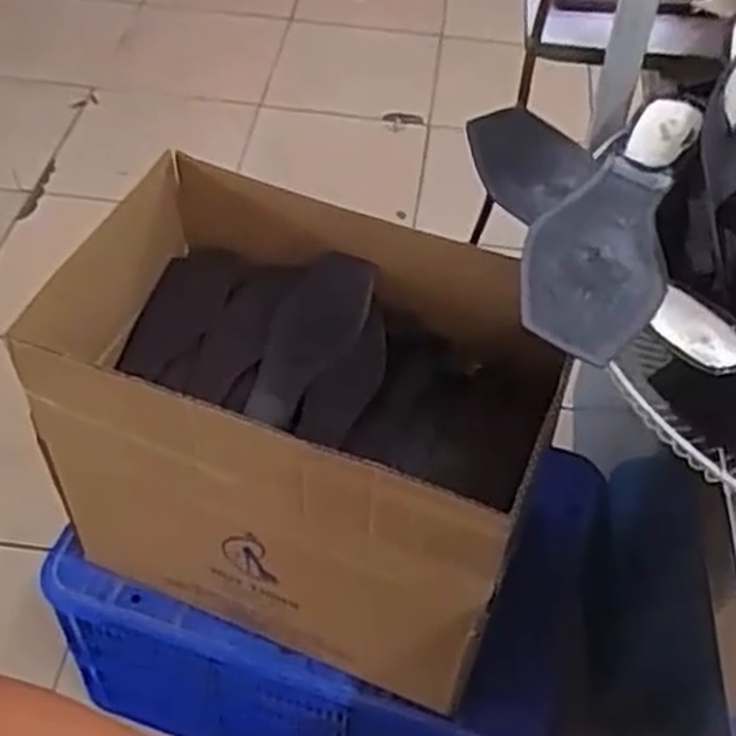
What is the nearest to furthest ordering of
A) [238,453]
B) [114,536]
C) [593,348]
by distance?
1. [593,348]
2. [238,453]
3. [114,536]

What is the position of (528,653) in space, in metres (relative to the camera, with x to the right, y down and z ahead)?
(0.198, 0.351, 1.152)

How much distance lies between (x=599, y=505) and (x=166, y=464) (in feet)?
1.825

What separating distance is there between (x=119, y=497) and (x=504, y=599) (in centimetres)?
50.5

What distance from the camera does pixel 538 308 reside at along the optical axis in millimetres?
524

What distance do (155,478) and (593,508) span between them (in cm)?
54.8

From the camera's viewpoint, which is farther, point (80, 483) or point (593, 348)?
point (80, 483)

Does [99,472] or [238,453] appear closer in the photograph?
[238,453]

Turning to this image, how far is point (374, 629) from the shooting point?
2.907ft

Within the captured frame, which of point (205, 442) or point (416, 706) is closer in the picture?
point (205, 442)

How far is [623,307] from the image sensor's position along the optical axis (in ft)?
1.747

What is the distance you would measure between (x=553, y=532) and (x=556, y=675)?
17.0 cm

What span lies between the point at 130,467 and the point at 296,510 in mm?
182

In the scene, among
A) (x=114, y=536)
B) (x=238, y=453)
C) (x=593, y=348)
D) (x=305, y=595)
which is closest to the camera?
(x=593, y=348)

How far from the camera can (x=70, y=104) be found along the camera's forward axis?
7.091 feet

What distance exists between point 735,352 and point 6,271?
61.63 inches

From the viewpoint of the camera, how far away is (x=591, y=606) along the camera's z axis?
112.9 cm

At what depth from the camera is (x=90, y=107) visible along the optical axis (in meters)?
2.154

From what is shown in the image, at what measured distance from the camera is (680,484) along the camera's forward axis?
1096 mm

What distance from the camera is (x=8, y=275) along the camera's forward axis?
5.877 ft

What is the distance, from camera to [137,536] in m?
0.974

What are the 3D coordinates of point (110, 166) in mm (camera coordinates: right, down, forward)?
(-554, -434, 2011)

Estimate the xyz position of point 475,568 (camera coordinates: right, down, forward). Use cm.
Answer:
(8.4, 15.5, 72.7)
